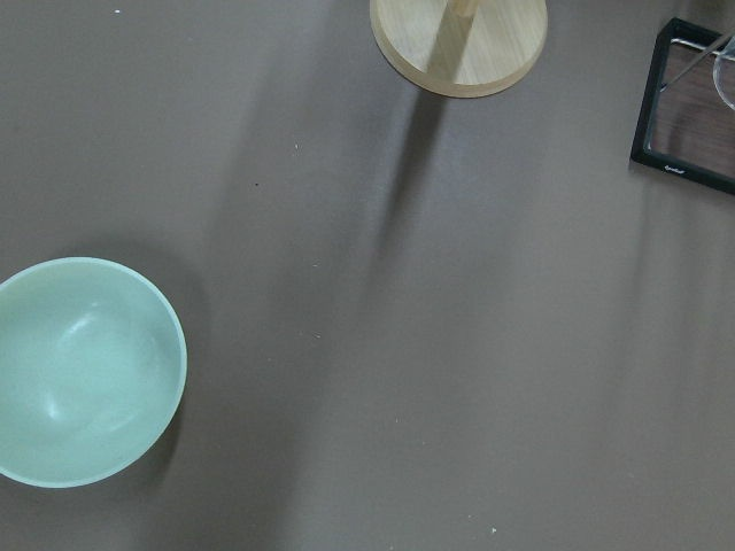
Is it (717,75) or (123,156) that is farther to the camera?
(717,75)

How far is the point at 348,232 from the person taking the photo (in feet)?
1.326

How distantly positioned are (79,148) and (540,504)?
42.7cm

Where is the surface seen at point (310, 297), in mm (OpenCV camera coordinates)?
(-43, 18, 392)

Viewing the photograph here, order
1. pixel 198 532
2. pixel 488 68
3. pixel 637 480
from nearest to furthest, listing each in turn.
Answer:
1. pixel 198 532
2. pixel 637 480
3. pixel 488 68

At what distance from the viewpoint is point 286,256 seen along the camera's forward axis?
0.396 m

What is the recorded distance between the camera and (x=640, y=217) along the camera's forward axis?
428 millimetres

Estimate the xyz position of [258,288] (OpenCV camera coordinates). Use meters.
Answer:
(-0.081, 0.011, 0.390)

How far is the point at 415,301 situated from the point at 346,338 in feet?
0.192

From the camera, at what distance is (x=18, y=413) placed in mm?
340

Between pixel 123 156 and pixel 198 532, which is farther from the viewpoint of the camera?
pixel 123 156

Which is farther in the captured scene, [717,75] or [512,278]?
[717,75]

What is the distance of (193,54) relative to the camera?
0.421m

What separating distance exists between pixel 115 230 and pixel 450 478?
0.301 m

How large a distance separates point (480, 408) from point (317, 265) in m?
0.159

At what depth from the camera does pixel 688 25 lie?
45.6 cm

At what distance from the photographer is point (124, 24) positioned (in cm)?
42.1

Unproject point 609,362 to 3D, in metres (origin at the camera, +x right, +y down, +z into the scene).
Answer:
(0.182, 0.067, 0.402)

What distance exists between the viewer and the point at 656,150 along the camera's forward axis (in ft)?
1.430

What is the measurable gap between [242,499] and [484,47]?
391 mm

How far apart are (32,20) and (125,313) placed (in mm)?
251

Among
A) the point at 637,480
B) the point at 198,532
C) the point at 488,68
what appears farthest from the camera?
the point at 488,68

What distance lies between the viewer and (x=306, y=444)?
372 mm
